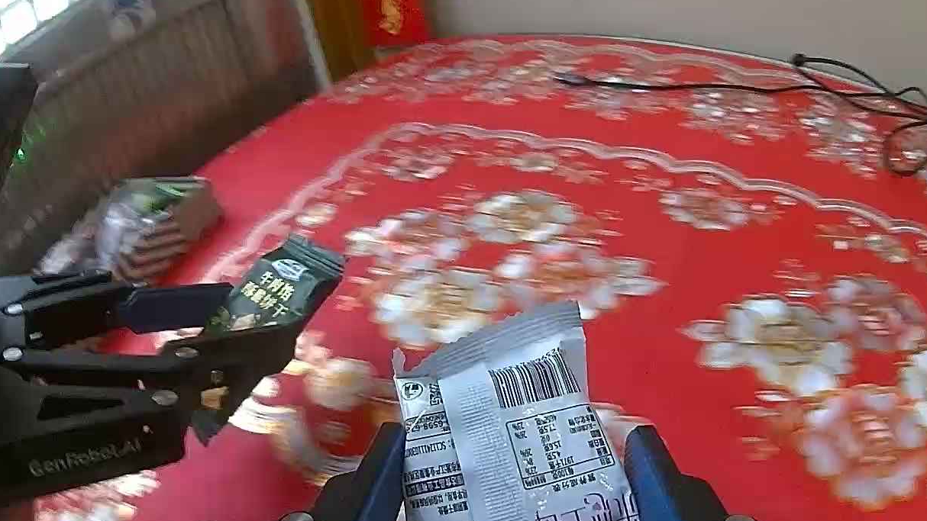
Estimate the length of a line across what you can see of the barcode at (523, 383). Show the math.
Physical size ≈ 2.0 cm
Edge pixels: (496, 392), (569, 369)
Apparent size = √((569 − 496)² + (392 − 369)²) = 77 px
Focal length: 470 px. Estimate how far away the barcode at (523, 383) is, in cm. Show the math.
Distance = focal length × physical size / apparent size = 470 × 2.0 / 77 = 12.2 cm
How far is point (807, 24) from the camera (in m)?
0.388
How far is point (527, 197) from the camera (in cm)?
27.8
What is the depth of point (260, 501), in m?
0.162
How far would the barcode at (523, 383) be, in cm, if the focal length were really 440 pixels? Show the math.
Distance = focal length × physical size / apparent size = 440 × 2.0 / 77 = 11.4 cm
